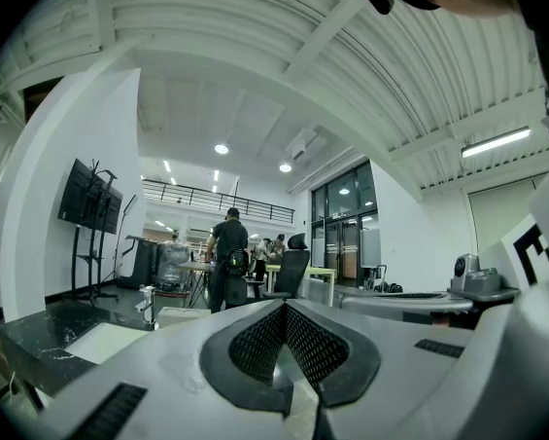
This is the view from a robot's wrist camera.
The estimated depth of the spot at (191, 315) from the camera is 1.8 feet.
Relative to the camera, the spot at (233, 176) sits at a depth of 23.0 feet.
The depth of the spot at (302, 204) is 22.7 feet.
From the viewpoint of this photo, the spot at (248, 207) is 21.5 feet away.
